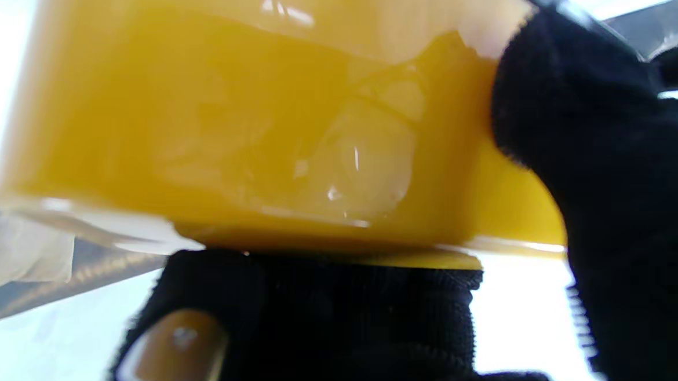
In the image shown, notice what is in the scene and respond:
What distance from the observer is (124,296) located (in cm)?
44.4

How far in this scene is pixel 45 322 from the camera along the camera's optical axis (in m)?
0.42

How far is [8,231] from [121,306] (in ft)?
0.68

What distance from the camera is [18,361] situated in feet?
1.35

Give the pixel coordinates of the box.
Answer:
(241, 121)

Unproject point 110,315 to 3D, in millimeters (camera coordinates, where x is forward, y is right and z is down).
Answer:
(436, -326, 178)

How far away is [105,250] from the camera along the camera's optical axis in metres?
0.46

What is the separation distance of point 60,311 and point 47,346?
1.88 inches

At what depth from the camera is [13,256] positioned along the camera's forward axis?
0.44 metres

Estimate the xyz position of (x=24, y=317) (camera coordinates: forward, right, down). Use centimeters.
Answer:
(42.4, -44.5, 17.9)

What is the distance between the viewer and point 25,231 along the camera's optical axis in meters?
0.45

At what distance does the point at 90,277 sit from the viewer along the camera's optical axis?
446mm

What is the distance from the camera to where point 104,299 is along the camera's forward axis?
0.44 meters

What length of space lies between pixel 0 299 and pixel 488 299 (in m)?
0.72
